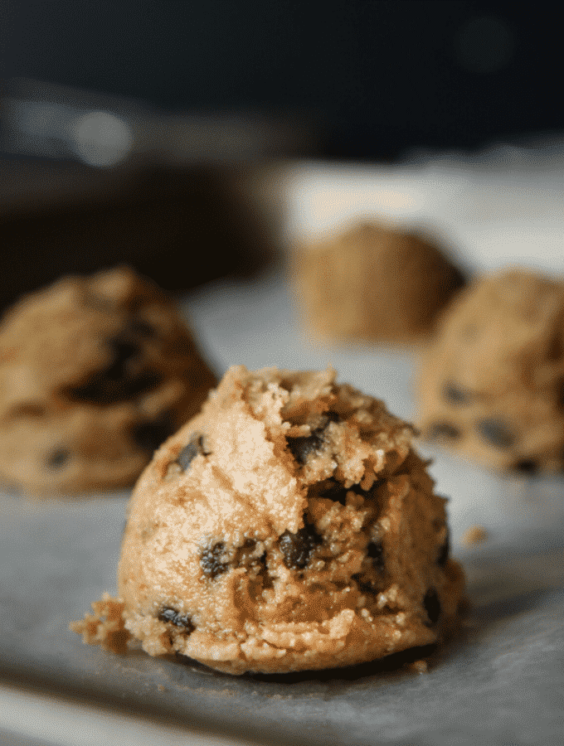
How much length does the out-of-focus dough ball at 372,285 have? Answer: about 43 mm
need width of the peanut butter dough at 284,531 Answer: about 45 mm
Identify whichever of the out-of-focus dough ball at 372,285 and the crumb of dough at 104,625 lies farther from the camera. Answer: the out-of-focus dough ball
